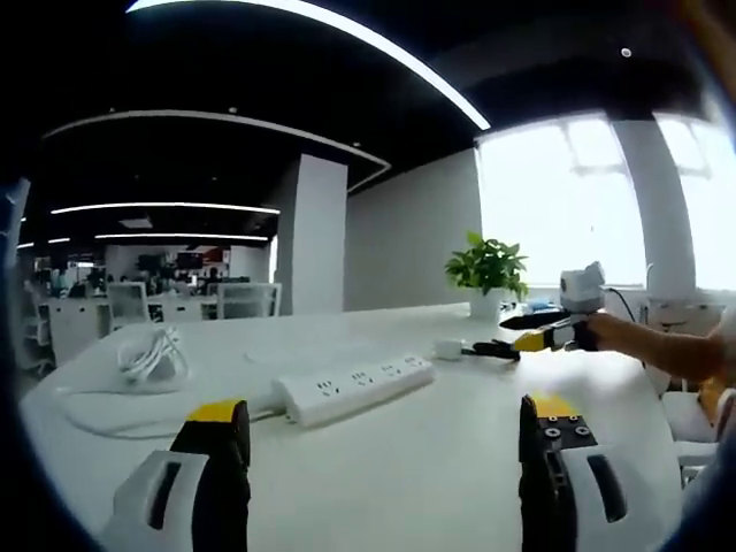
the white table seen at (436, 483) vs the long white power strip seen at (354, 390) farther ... The long white power strip.
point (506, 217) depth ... 2.13 metres.
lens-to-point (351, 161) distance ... 3.06 metres.
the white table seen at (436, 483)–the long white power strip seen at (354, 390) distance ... 0.14 metres.
